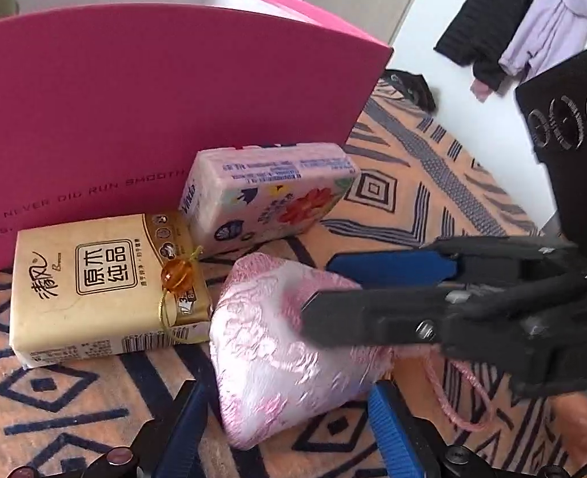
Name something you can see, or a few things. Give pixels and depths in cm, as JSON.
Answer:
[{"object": "pink brocade pouch", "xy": [287, 352], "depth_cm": 10.7}, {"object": "floral tissue pack", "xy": [270, 192], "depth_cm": 13.8}, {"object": "beige tissue pack", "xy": [99, 289], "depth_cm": 10.6}, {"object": "pink box", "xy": [59, 135], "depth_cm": 10.0}, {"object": "amber bead charm", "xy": [177, 275], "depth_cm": 12.1}]

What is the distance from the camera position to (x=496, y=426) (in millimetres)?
146

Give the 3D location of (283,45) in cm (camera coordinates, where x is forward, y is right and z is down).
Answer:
(12.7, -0.4, -7.8)

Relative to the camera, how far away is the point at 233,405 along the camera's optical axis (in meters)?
0.10

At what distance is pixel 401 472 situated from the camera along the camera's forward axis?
0.07 meters

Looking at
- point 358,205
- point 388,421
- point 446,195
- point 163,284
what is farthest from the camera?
point 446,195

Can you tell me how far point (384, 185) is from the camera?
0.888 feet

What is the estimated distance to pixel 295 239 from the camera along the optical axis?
0.19 m

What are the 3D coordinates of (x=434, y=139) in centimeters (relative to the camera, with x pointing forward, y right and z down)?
(40.0, 17.2, -12.7)

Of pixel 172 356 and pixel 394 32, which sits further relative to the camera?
pixel 394 32

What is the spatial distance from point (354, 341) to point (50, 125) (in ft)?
0.41

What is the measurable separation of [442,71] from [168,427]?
1764 millimetres

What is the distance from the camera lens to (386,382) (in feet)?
0.34

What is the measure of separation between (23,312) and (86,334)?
0.02 m

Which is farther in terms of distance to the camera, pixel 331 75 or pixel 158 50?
pixel 331 75

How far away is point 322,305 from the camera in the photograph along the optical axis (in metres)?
0.11

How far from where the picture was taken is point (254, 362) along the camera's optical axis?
10.4 centimetres

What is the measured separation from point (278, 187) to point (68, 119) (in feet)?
0.28
